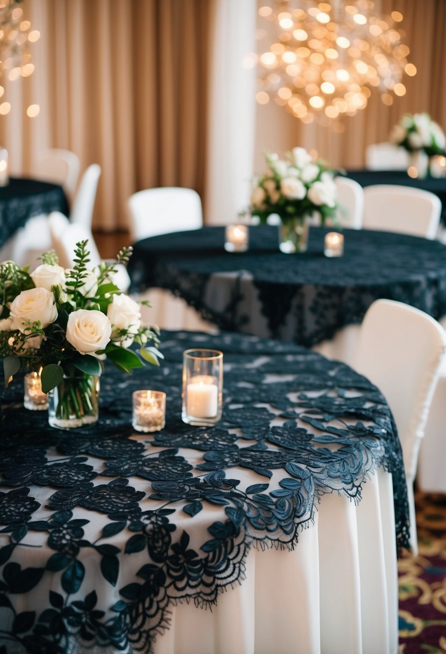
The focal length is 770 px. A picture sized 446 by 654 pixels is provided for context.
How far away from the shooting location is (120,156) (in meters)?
8.66

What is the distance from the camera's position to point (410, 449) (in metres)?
2.14

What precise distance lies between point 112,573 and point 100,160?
7.81m

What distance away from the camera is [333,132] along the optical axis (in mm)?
9641

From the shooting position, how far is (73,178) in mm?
5984

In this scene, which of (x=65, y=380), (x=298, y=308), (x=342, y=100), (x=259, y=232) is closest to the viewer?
(x=65, y=380)

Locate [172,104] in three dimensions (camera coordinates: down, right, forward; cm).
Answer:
(-256, -58, 885)

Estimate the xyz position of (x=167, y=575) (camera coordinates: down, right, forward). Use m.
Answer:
(0.41, -0.09, 1.27)

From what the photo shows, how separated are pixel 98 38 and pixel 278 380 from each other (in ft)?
23.9

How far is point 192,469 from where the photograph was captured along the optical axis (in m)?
1.46

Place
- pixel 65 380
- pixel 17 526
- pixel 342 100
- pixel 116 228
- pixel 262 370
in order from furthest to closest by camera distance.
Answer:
pixel 116 228 → pixel 342 100 → pixel 262 370 → pixel 65 380 → pixel 17 526

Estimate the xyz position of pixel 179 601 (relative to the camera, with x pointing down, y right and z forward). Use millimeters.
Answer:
(460, -72, 1290)

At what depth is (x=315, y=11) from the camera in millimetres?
5559

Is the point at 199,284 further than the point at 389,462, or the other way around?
the point at 199,284

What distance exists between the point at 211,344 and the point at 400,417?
583mm

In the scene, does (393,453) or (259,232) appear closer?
(393,453)

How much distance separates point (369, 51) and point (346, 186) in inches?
61.4

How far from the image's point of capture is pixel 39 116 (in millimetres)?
8094

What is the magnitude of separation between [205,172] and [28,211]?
4.26 metres

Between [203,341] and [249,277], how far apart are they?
31.0 inches

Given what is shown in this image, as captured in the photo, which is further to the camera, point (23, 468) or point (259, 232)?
point (259, 232)

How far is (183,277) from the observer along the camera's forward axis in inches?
125

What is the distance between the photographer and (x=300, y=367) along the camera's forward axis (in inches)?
82.4
